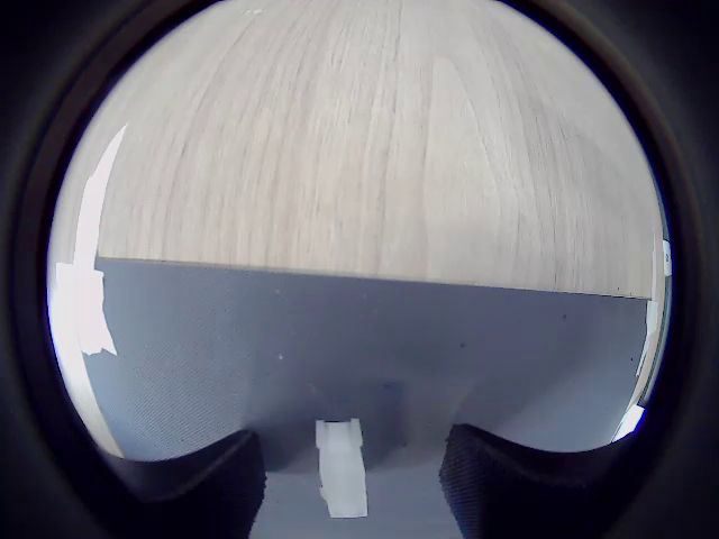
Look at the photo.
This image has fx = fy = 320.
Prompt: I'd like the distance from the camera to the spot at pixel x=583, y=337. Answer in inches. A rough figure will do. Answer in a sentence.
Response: I'd say 4 in.

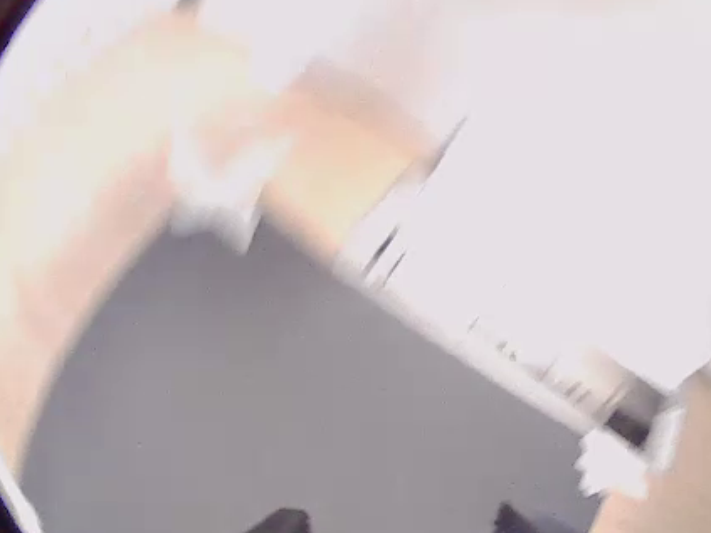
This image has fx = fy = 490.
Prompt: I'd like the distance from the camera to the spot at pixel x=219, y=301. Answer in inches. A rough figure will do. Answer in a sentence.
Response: I'd say 12 in.

